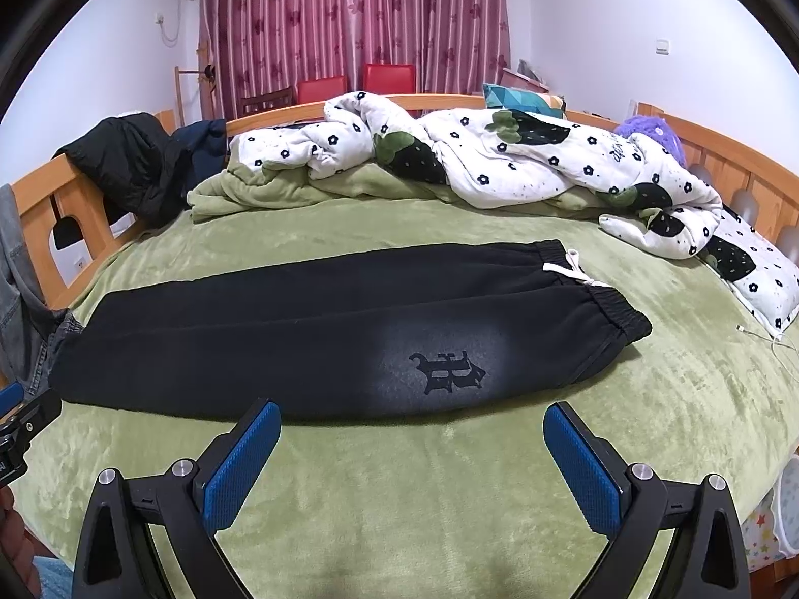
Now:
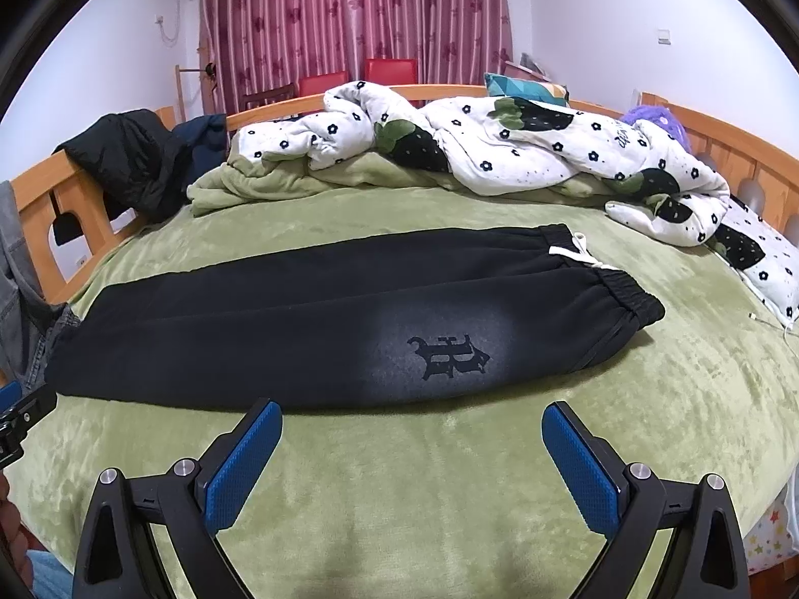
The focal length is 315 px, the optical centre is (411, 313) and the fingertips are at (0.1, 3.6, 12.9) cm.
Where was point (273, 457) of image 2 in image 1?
[277, 460]
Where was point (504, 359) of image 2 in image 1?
[499, 375]
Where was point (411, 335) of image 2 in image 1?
[413, 351]
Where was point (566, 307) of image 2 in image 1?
[558, 324]
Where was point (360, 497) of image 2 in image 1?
[366, 501]
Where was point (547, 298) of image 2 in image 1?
[541, 315]
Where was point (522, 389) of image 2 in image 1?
[516, 403]
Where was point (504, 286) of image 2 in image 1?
[501, 304]
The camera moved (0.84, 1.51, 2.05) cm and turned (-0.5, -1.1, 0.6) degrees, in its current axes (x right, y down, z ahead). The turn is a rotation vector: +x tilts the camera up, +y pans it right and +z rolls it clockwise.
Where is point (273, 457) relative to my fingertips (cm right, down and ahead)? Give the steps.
Same point in image 1: (277, 460)
Lens distortion: too large to triangulate
Depth by eye ≈ 23.3 cm
Right of the camera ≈ -12.0 cm
Down from the camera ≈ 12.5 cm
Offset = (right, down, depth) − fingertips = (-12.0, 12.5, 23.3) − (0.1, 3.6, 12.9) = (-12.1, 8.9, 10.4) cm
Would closing now pinch that exact spot? no
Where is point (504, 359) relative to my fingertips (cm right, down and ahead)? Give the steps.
Same point in image 1: (499, 375)
Lens distortion: small
Without the rotation = (499, 375) rotated by (0.5, 1.1, -0.6) degrees = (506, 372)
Disparity in y = 372 − 359 = 13 px
Pixels from centre = 372 − 313 = 59 px
Depth = (focal length × move down − pixels from centre × move ahead) ÷ disparity = (315 × 1.51 − 59 × 2.05) ÷ 13 = (475.65 − 120.95) ÷ 13 = 354.7 ÷ 13 = 27.3 cm
Right of the camera ≈ 8.3 cm
Down from the camera ≈ 4.2 cm
Offset = (right, down, depth) − fingertips = (8.3, 4.2, 27.3) − (0.1, 3.6, 12.9) = (8.2, 0.6, 14.4) cm
Would closing now pinch that exact spot? no
